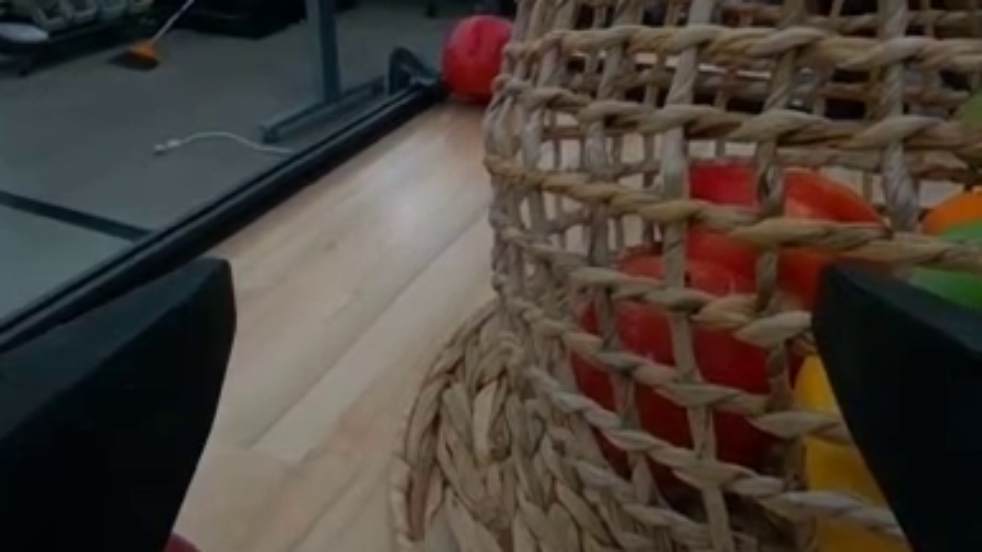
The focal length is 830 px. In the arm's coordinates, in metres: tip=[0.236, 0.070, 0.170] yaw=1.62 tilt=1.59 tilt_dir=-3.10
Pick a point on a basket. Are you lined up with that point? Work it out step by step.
Basket: pixel (774, 54)
Going straight down, the gripper lands: below the picture
Offset right in the picture ≈ 0.059 m
Offset up in the picture ≈ 0.085 m
Picture right, in the arm's axes = (cos(yaw), sin(yaw)) = (cos(1.62), sin(1.62)) = (-0.049, 0.999)
Picture up, in the arm's axes = (-sin(yaw), cos(yaw)) = (-0.999, -0.049)
Move = offset right × picture right + offset up × picture up = 0.059 × (-0.049, 0.999) + 0.085 × (-0.999, -0.049) = (-0.088, 0.055) m
Target = tip + move = (0.236, 0.070) + (-0.088, 0.055) = (0.148, 0.125) m
Distance to move = √((-0.088)² + 0.055²) = 0.104 m
Lined up (within 0.02 m)? 0.104 ≥ 0.02, so no
